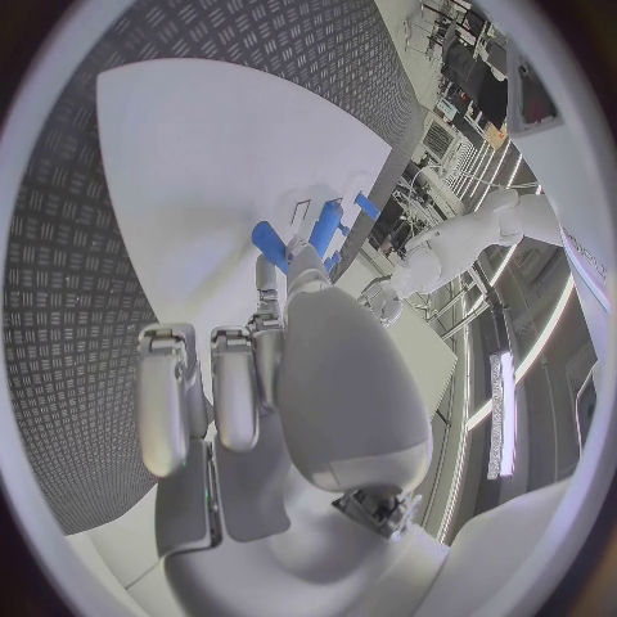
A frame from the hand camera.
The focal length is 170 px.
Give me the depth of the blue block near (327, 225). [inches]

6.4 inches

Camera distance of point (415, 244)? [inches]

13.8 inches

What's the as-the-crow-flies distance from the blue block near (327, 225) to point (241, 248)? [inches]

3.4 inches

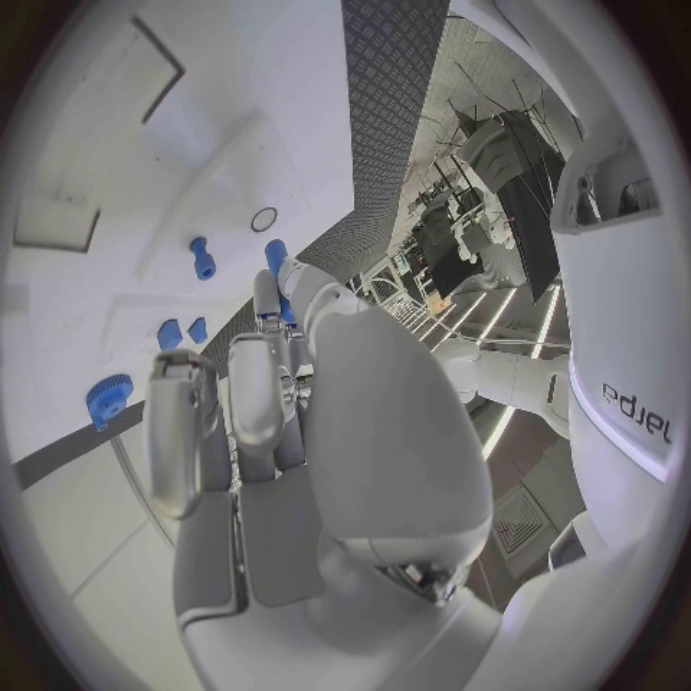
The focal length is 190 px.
Give me the depth of point (324, 233). [inches]

9.1 inches

Camera distance of point (357, 161)? [inches]

5.8 inches

What's the as-the-crow-flies distance from point (269, 136) to point (311, 153)? [inches]

1.5 inches

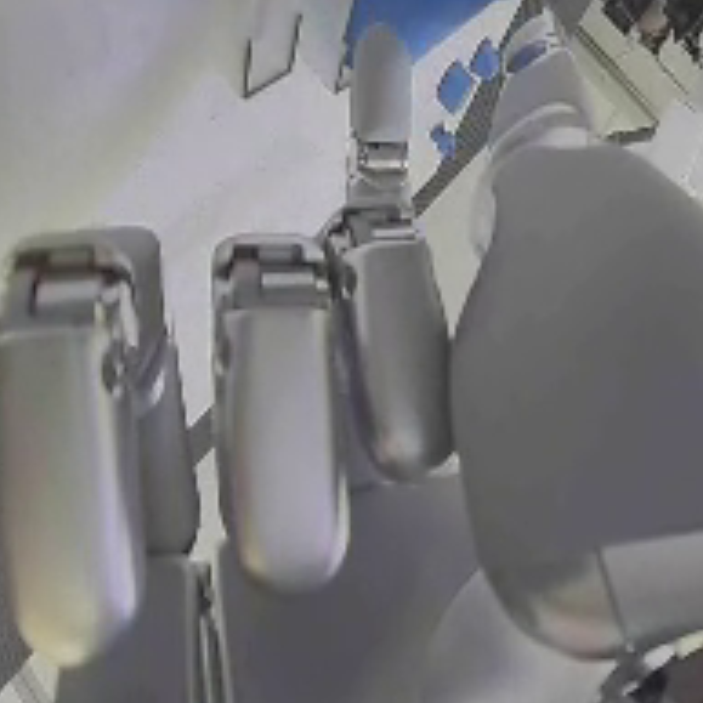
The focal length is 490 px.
Give me the depth of point (173, 63). [inches]

4.6 inches

Camera distance of point (351, 5)? [inches]

4.9 inches

What's the as-the-crow-flies distance from point (173, 271) to point (151, 38)? [inches]

3.7 inches

